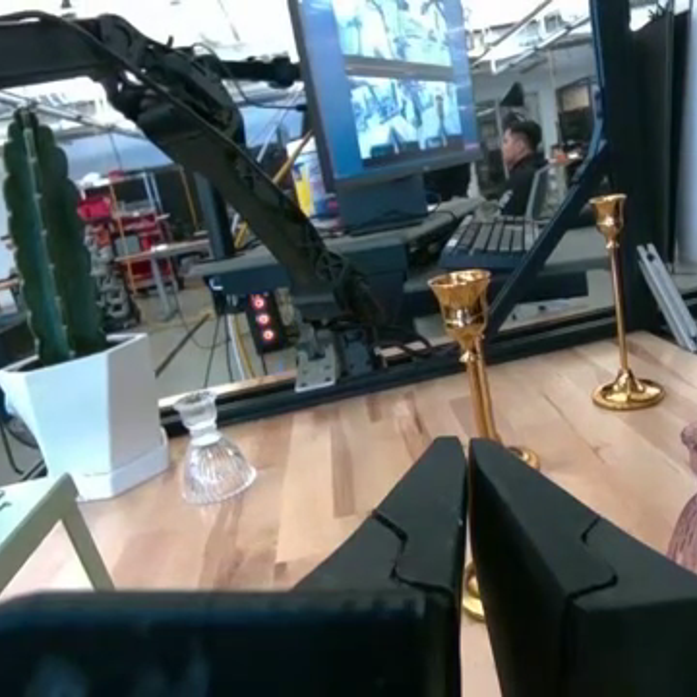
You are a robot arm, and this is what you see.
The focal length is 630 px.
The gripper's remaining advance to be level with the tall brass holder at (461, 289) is 10 in.
